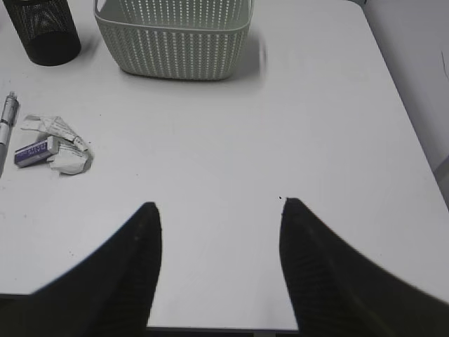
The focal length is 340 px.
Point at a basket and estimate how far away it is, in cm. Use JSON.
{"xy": [175, 38], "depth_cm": 42.7}
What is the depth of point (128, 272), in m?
0.082
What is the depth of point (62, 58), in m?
0.499
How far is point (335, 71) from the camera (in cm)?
52.2
